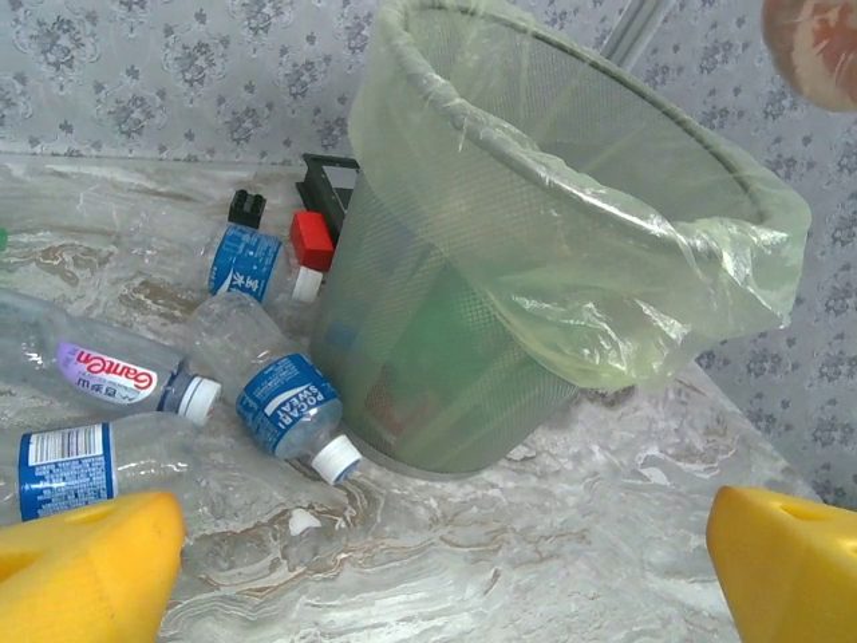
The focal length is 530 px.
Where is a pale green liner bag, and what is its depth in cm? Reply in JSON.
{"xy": [696, 281], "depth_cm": 23.4}
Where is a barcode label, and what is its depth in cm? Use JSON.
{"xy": [67, 469], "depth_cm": 27.8}
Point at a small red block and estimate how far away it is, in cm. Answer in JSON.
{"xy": [311, 239], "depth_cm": 52.7}
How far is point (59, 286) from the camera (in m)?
0.415
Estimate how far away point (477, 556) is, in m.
0.400
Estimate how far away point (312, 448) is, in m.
0.367
